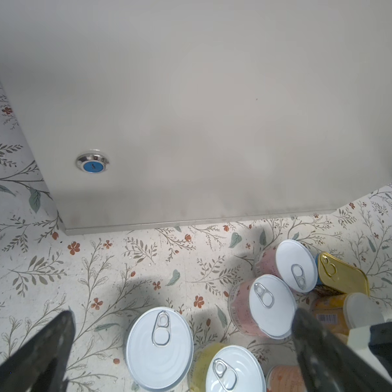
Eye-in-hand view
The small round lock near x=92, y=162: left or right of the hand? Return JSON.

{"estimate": "left"}

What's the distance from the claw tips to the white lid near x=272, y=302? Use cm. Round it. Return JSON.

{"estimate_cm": 26}

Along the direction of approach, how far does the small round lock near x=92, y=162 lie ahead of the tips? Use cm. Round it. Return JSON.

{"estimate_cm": 11}

